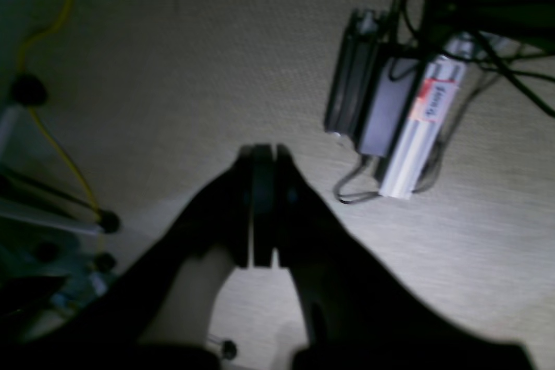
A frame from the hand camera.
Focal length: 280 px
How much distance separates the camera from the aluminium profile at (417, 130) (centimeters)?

57.6cm

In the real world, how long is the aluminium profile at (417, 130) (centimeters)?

30.1cm

